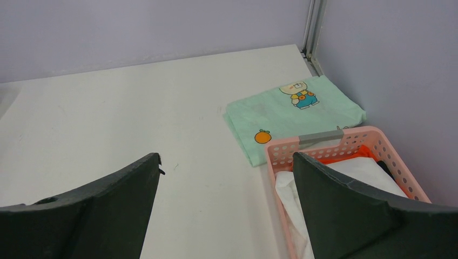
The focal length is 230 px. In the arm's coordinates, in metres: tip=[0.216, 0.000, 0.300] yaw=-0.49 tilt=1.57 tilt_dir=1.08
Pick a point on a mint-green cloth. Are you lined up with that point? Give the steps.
Mint-green cloth: pixel (264, 116)
Where the gripper would land if lowered vertically: (243, 253)
Error right in the picture ≈ 0.064 m
Error up in the picture ≈ 0.288 m
Picture right, in the arm's axes = (cos(yaw), sin(yaw)) = (cos(-0.49), sin(-0.49)) = (0.882, -0.471)
Picture up, in the arm's axes = (-sin(yaw), cos(yaw)) = (0.471, 0.882)
Move = error right × picture right + error up × picture up = 0.064 × (0.882, -0.471) + 0.288 × (0.471, 0.882) = (0.192, 0.224) m
New position = tip + move = (0.216, 0.000) + (0.192, 0.224) = (0.408, 0.224) m
Length of the move = √(0.192² + 0.224²) = 0.295 m
Lined up (within 0.02 m)? 0.295 ≥ 0.02, so no
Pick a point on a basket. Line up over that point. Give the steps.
Basket: pixel (366, 135)
Where the gripper would land if lowered vertically: (243, 253)
Error right in the picture ≈ 0.230 m
Error up in the picture ≈ 0.170 m
Picture right, in the arm's axes = (cos(yaw), sin(yaw)) = (cos(-0.49), sin(-0.49)) = (0.882, -0.471)
Picture up, in the arm's axes = (-sin(yaw), cos(yaw)) = (0.471, 0.882)
Move = error right × picture right + error up × picture up = 0.230 × (0.882, -0.471) + 0.170 × (0.471, 0.882) = (0.283, 0.042) m
New position = tip + move = (0.216, 0.000) + (0.283, 0.042) = (0.499, 0.042) m
Length of the move = √(0.283² + 0.042²) = 0.286 m
Lined up before moving (within 0.02 m)? 0.286 ≥ 0.02, so no
